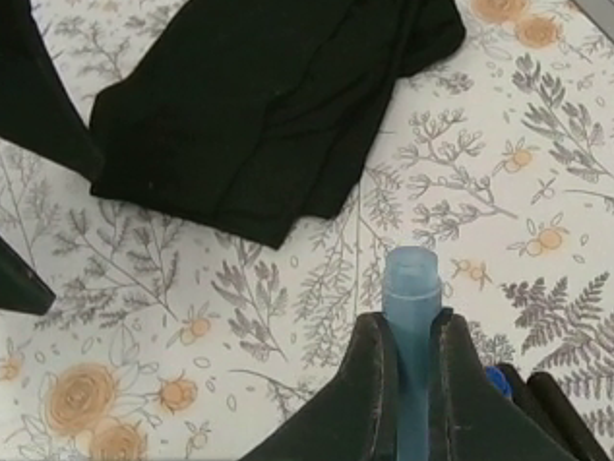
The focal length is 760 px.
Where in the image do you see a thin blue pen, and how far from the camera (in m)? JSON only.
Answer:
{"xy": [411, 281], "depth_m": 0.135}

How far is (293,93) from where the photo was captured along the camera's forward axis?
0.477 m

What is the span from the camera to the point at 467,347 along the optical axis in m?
0.121

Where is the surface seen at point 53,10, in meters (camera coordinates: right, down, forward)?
(-0.197, -0.174, 0.636)

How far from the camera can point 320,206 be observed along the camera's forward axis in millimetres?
437

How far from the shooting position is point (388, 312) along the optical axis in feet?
0.450

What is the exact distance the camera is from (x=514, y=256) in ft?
1.282

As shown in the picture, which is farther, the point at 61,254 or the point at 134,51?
the point at 134,51

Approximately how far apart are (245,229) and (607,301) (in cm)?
20.4

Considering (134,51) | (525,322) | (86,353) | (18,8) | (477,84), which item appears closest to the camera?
(18,8)

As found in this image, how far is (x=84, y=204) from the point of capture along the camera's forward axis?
19.78 inches

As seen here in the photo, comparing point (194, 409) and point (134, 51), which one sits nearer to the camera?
point (194, 409)

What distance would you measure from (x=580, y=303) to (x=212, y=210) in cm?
21.4

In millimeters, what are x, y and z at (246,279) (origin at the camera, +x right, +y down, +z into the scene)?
(-32, 27, 433)

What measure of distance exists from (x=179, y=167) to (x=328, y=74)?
0.107 m

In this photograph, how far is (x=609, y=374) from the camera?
34.0 cm

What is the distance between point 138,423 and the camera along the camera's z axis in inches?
15.83

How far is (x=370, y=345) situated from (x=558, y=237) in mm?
294
